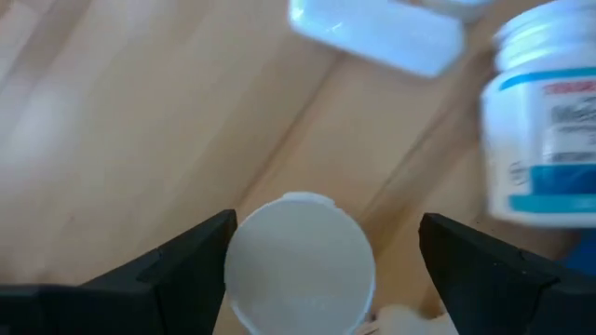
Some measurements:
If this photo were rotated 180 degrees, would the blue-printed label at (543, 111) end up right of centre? no
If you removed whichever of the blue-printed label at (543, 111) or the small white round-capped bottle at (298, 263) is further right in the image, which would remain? the small white round-capped bottle
